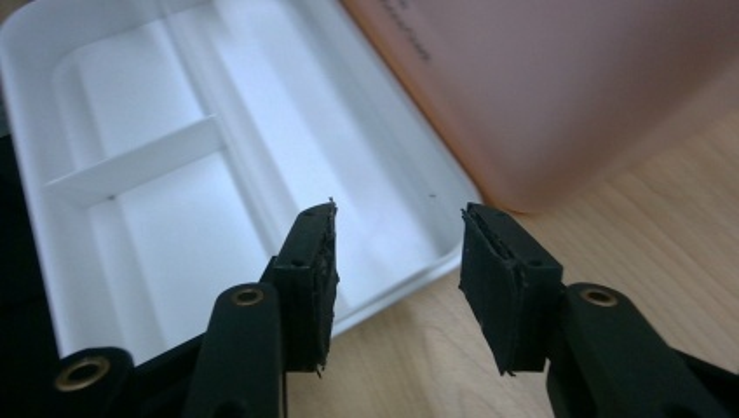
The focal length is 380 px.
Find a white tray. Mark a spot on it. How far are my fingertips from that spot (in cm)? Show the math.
Where the fingertips would meet: at (398, 230), depth ≈ 11.2 cm
White tray: at (208, 114), depth ≈ 19.8 cm
Forward = object depth − fingertip depth = 19.8 − 11.2 = 8.6 cm
Right of the fingertips ≈ -9.3 cm
Down from the fingertips ≈ -5.6 cm
Straight-line distance = √(forward² + right² + down²) = √(8.6² + (-9.3)² + (-5.6)²) = 13.8 cm
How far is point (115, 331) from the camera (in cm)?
15.8
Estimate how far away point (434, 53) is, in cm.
16.6
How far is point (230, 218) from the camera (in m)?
0.177
